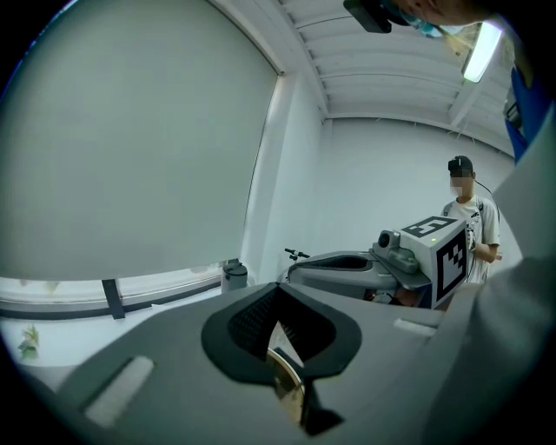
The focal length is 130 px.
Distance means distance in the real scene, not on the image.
[INFO] est. distance the point at (342, 118) to the point at (212, 116): 213.0 centimetres
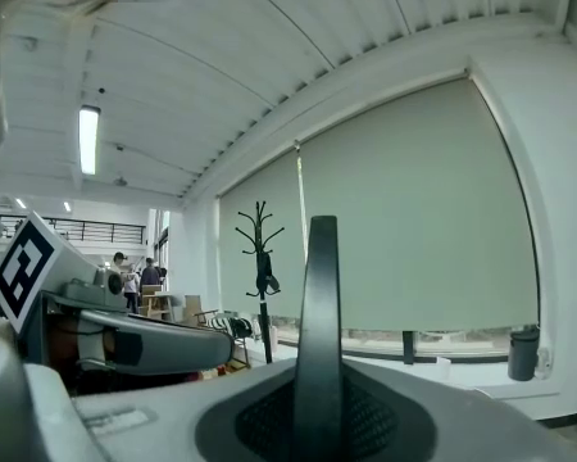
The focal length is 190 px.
[INFO] est. distance the point at (250, 358) to the blinds near (425, 227): 219.8 centimetres
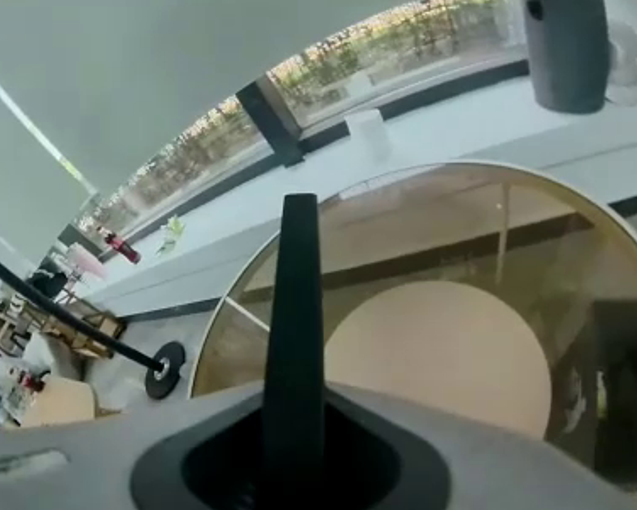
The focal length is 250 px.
[INFO] est. distance the point at (136, 297) to the point at (290, 27): 141.4 centimetres
